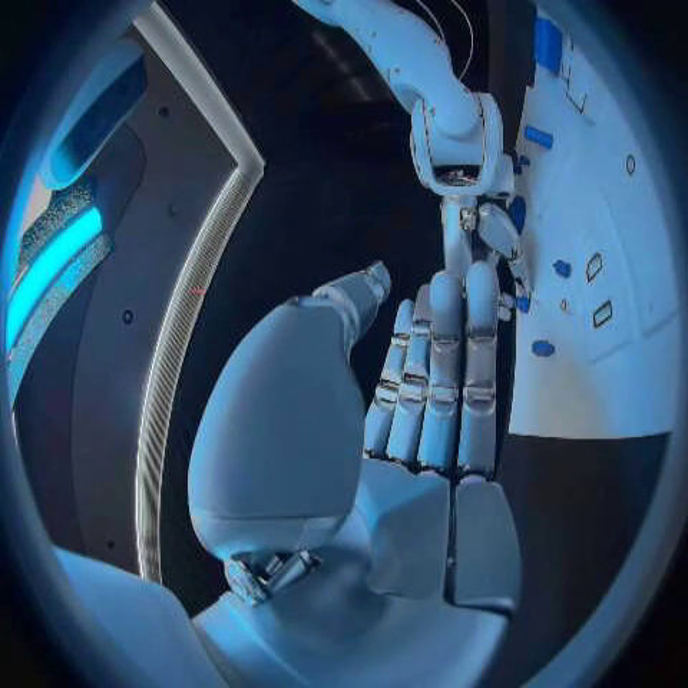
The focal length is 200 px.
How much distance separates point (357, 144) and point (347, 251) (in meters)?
0.731

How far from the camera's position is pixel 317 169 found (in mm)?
1050

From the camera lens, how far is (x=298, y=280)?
0.876m

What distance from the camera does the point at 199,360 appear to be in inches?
38.05

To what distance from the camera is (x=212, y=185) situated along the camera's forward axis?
3.278ft

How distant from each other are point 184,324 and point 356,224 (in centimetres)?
114.0

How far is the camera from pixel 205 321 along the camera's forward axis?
1.026 m

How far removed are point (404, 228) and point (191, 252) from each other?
1.282 meters

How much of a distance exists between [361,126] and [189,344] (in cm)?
165.4

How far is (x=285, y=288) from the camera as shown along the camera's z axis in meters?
0.888

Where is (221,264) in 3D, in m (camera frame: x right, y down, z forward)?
(-0.861, -0.437, 1.114)

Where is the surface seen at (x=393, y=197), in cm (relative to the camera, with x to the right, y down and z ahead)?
(22.3, -57.8, 82.9)

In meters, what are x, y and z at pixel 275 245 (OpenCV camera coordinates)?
(-0.400, -0.439, 0.983)

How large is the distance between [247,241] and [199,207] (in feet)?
1.425

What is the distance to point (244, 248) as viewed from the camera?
1.071 m

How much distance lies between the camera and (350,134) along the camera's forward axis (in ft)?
3.351

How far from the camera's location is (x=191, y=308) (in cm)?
100.0

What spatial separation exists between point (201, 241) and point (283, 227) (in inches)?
23.71
